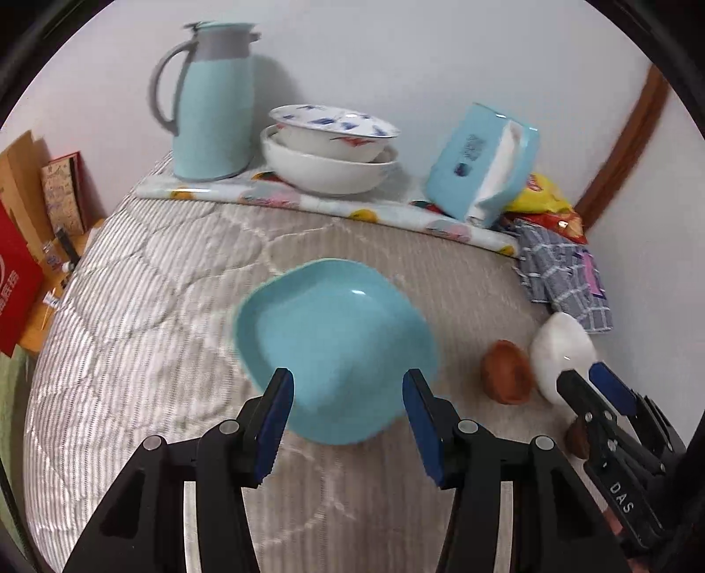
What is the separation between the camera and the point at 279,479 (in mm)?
166

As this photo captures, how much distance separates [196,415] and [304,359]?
102 mm

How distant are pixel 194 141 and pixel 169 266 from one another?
0.18 m

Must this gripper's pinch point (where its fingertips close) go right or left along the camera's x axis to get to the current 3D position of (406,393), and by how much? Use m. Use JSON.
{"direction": "right", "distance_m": 0.026}

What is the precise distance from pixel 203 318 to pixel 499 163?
0.42m

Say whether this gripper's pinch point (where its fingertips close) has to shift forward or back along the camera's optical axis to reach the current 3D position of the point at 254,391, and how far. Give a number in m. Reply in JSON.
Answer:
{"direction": "forward", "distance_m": 0.070}

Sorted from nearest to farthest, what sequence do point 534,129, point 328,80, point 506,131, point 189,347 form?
point 189,347, point 534,129, point 506,131, point 328,80

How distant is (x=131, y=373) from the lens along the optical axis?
0.17 meters

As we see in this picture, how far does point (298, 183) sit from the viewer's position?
312mm

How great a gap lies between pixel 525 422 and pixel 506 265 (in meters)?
0.26

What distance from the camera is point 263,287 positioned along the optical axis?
212 millimetres

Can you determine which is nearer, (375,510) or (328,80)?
(375,510)

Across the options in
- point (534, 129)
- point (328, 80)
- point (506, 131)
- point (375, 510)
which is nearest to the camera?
point (375, 510)

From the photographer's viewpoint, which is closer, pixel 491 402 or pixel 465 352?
pixel 491 402

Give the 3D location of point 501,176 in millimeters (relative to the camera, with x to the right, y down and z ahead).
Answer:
(215, -183, 304)

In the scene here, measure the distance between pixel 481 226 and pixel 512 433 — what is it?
313 millimetres

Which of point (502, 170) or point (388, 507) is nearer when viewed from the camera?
point (388, 507)

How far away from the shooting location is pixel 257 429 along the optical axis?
0.08m

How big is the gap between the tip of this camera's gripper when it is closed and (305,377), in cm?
8.6

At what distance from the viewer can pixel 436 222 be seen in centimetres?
35.4

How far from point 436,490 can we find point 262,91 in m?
0.58

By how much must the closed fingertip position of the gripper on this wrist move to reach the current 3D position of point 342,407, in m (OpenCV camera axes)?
(-0.005, 0.043, 0.070)

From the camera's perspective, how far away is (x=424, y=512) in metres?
0.17

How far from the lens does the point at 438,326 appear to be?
283 millimetres

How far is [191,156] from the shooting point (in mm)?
290

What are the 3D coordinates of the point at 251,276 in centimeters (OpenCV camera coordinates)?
(-9.8, -3.1, 26.1)

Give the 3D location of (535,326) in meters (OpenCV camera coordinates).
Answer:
(0.273, 0.030, 0.328)
